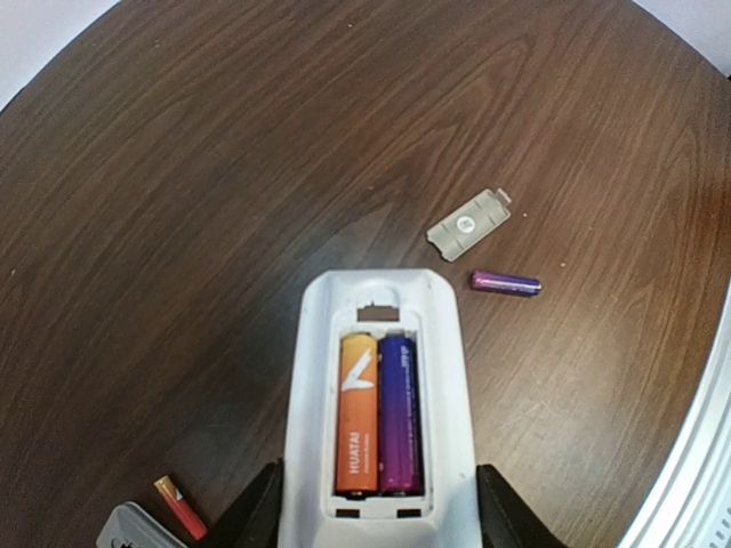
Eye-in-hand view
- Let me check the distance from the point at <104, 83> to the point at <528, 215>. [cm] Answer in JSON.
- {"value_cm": 38.6}
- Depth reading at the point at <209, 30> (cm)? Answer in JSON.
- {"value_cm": 28.2}
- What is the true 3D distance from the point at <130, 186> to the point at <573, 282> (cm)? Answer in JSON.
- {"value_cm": 32.1}
